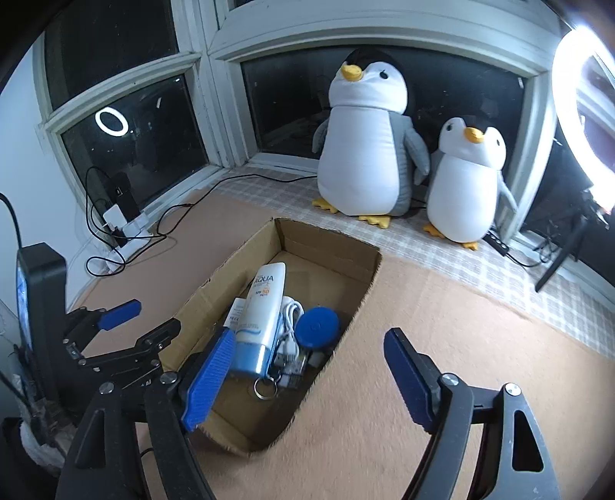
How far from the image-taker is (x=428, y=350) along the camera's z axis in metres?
0.247

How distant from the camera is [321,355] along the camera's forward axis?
246 millimetres

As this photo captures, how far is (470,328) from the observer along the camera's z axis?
254 mm

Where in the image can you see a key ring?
(265,387)

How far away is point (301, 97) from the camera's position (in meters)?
0.452

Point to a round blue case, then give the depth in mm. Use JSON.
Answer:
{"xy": [318, 327], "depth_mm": 249}

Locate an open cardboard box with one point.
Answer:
(369, 293)

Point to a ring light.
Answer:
(584, 100)

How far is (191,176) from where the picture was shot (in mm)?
596

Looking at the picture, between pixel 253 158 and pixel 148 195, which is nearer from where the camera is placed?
pixel 148 195

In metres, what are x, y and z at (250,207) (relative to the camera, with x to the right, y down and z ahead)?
(-0.123, -0.125, 0.481)

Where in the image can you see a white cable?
(290, 318)

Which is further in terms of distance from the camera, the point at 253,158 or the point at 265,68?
the point at 253,158

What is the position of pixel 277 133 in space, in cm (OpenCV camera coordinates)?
(-8.7, -36.5, 57.2)

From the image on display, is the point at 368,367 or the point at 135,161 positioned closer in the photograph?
the point at 368,367

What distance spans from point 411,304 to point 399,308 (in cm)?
1.8

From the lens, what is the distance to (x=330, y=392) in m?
0.232

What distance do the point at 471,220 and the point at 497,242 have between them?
0.338 ft

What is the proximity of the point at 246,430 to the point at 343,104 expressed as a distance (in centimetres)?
45.3

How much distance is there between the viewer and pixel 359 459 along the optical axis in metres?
0.177

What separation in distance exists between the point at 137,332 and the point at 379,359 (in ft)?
1.181

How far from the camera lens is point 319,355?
24.5 centimetres
